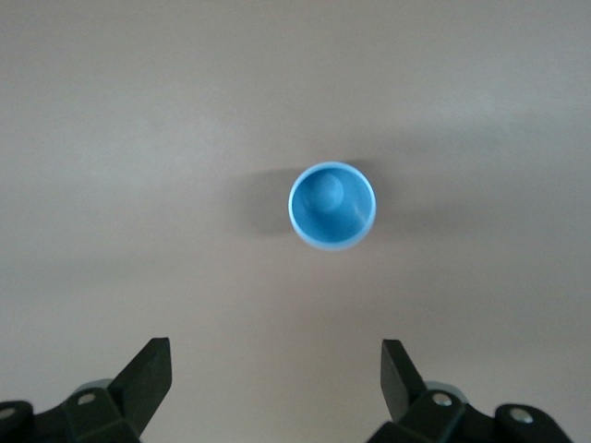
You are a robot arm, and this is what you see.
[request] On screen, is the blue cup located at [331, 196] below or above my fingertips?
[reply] The blue cup located at [331, 196] appears above the fingertips in the camera image.
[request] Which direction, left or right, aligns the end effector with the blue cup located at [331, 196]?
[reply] Aligning the TCP with the blue cup located at [331, 196] requires a shift to the right.
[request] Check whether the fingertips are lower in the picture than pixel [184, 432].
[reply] No.
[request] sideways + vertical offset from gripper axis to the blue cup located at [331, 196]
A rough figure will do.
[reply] To line the gripper up with the blue cup located at [331, 196] in its own frame, it should move 5 cm right and 7 cm up.
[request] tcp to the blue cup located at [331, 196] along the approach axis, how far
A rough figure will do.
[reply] The fingertips would draw even with the blue cup located at [331, 196] after a forward move of 26 cm.
